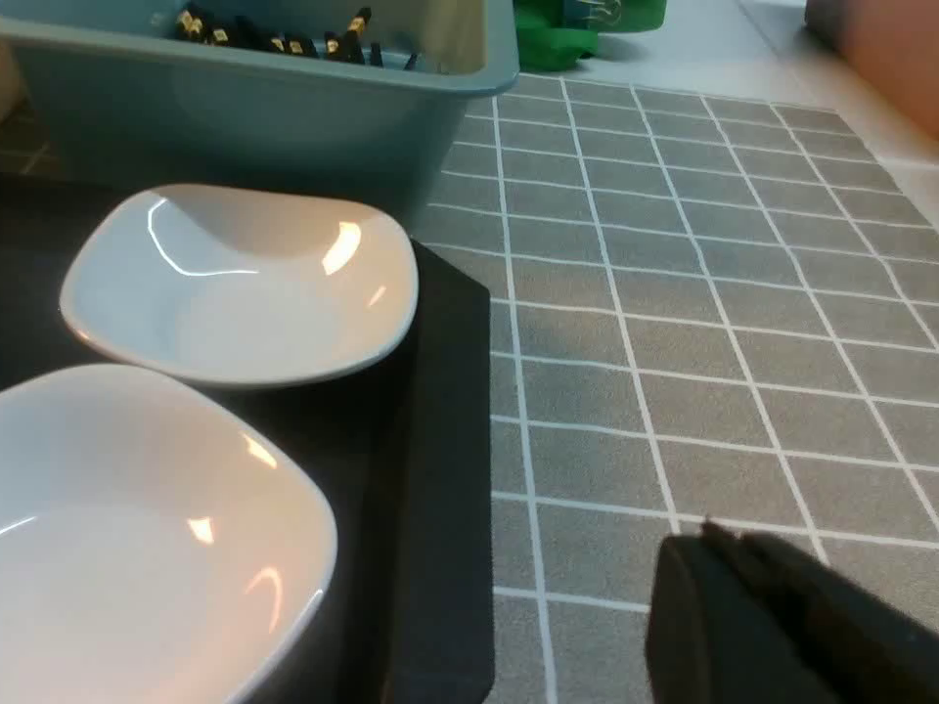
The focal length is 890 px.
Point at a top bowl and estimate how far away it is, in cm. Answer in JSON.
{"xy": [237, 286], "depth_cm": 37.0}
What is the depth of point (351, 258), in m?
0.37
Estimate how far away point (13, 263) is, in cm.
37.9
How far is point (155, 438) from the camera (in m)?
0.28
